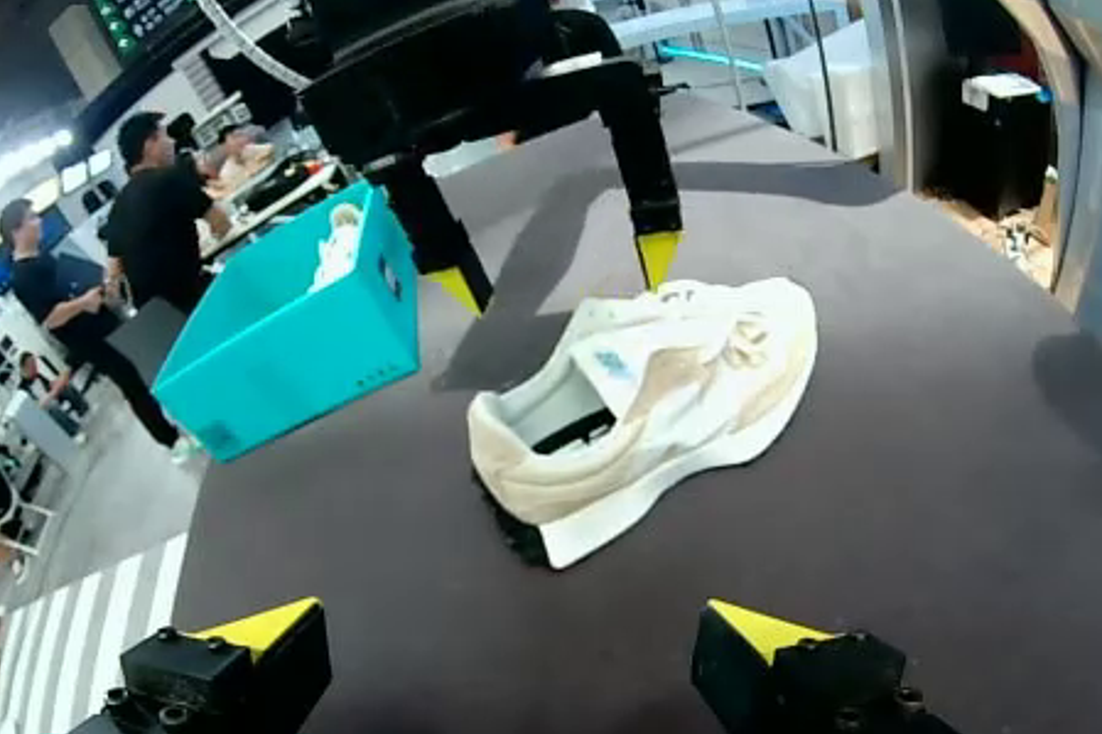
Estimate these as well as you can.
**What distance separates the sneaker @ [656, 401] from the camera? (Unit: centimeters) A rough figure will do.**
Seen from the camera, the sneaker @ [656, 401] lies at a depth of 30 cm.

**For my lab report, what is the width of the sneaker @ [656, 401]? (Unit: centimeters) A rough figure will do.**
In reality, the sneaker @ [656, 401] is 13 cm wide.

